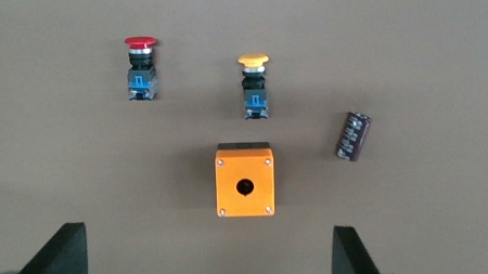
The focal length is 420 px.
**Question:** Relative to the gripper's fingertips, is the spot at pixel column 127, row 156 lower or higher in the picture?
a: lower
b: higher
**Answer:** b: higher

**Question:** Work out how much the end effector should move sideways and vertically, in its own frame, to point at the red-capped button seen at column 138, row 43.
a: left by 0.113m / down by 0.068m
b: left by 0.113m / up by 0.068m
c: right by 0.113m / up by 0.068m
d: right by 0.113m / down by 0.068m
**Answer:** b: left by 0.113m / up by 0.068m

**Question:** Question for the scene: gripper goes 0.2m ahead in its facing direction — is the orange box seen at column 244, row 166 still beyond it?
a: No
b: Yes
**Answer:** b: Yes

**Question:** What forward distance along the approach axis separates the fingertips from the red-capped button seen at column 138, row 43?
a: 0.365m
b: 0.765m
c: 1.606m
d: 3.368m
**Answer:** a: 0.365m

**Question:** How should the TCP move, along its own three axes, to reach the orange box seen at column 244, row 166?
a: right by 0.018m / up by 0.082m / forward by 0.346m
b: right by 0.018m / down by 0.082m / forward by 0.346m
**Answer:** b: right by 0.018m / down by 0.082m / forward by 0.346m

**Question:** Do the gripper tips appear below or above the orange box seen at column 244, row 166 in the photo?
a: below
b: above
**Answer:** a: below

